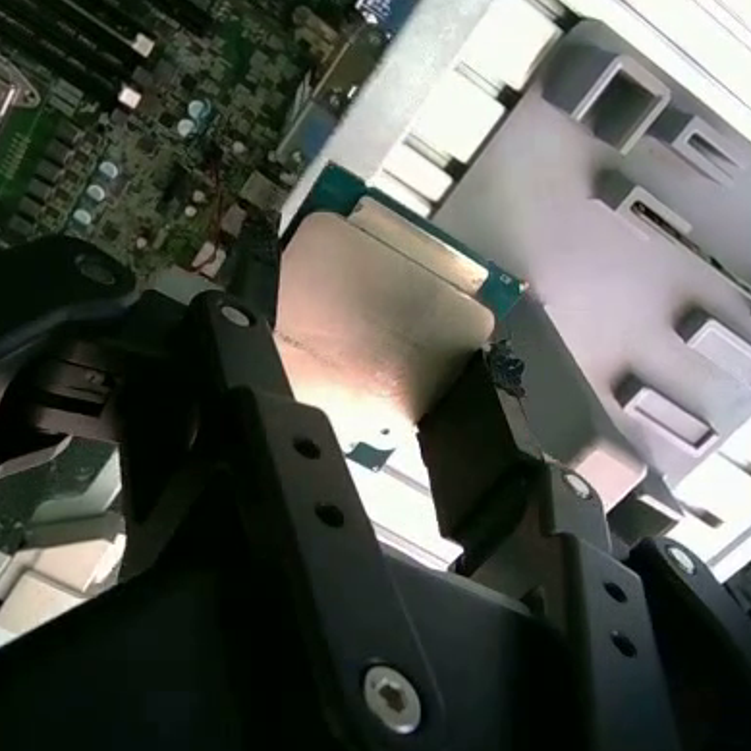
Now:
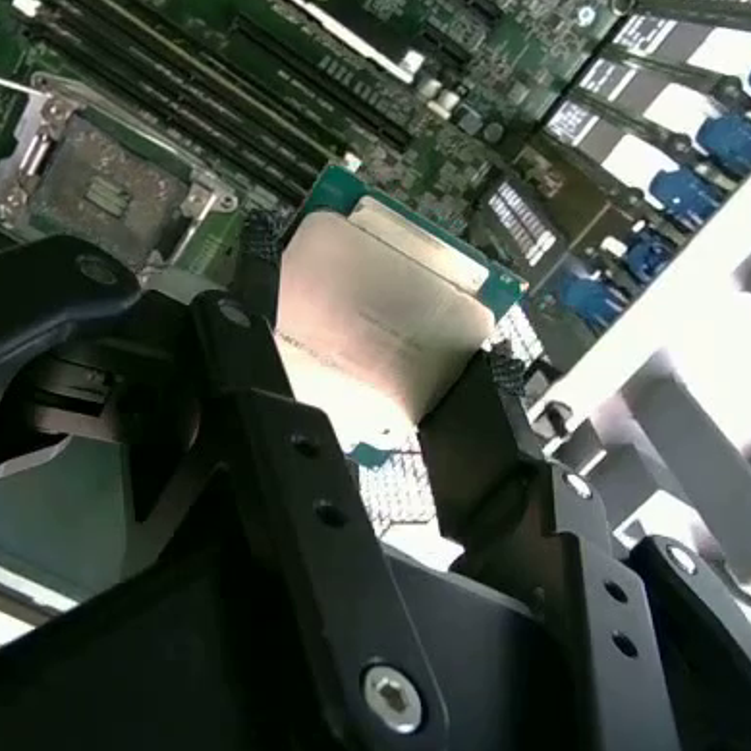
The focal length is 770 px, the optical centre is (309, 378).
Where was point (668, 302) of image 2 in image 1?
[376, 127]
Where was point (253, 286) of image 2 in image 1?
on the gripper
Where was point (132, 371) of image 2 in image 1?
on the gripper
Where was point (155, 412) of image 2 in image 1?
on the gripper
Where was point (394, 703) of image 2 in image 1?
on the gripper
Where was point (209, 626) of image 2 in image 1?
on the gripper
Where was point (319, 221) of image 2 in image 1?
moved
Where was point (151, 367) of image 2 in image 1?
on the gripper
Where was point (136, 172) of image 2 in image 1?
out of view
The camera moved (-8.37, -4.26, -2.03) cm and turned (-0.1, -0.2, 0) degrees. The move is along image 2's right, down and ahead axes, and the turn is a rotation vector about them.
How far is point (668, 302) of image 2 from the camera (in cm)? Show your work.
In image 1: (376, 127)
Lens distortion: small
With the camera's turn undone = (376, 127) rotated by (0.1, 0.2, 0) degrees = (379, 125)
Shift in x = 379 - 668 = -289 px
Pixels from centre = 379 - 309 = 70 px
Depth = (focal length · move right - pixels from centre · move ahead) / shift = (770 · (-8.37) - 70 · (-2.03)) / (-289) = (-6444.9 - (-142.1)) / (-289) = -6302.8 / (-289) = 21.8 cm
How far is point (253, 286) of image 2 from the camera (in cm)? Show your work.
In image 1: it moves with the camera, so can't triangulate
Estimated depth ≈ 12.7 cm
